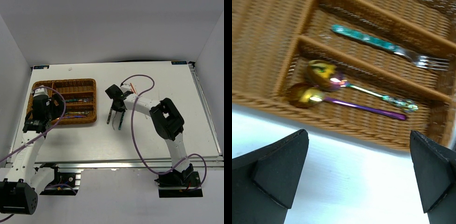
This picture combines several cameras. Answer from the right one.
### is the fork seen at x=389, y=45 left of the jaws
No

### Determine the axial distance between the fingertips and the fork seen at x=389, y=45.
Around 0.213 m

